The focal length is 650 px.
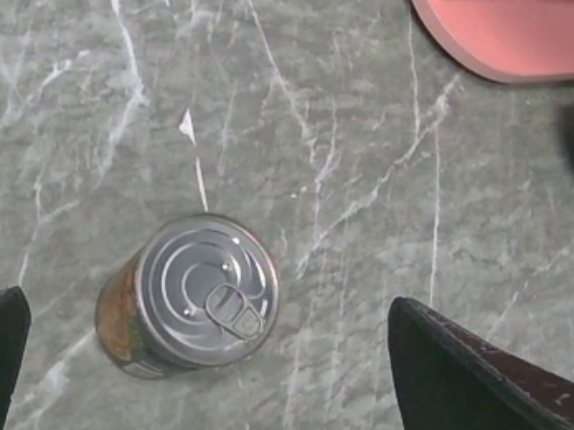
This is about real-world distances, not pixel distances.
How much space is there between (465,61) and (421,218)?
14.8 cm

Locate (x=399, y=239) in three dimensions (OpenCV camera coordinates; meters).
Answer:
(0.085, 0.019, 0.501)

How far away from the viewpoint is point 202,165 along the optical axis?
0.444 metres

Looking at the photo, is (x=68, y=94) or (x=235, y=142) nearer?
(x=68, y=94)

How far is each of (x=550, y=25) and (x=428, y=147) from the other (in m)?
0.185

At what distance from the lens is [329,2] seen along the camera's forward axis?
1.771ft

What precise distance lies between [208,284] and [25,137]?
17.4 cm

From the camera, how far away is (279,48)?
0.503m

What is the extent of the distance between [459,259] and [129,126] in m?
0.275

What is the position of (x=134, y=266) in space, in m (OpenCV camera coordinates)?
(-0.071, 0.024, 0.296)

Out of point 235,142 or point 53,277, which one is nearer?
point 53,277

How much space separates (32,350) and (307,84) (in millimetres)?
282

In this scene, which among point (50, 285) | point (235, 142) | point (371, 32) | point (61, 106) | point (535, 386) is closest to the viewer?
point (535, 386)

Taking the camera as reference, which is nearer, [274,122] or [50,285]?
[50,285]

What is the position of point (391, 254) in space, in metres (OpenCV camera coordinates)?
(0.078, 0.030, 0.494)

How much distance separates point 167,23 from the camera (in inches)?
18.31

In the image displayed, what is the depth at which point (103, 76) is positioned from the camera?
43.0 centimetres

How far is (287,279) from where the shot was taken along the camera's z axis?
448 mm

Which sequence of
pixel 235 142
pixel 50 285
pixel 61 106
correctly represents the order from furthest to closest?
pixel 235 142
pixel 61 106
pixel 50 285

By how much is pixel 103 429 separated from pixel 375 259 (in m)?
0.229

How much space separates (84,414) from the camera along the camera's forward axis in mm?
363

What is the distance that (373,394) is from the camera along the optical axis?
45.2cm

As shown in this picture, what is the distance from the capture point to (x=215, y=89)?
0.467 meters
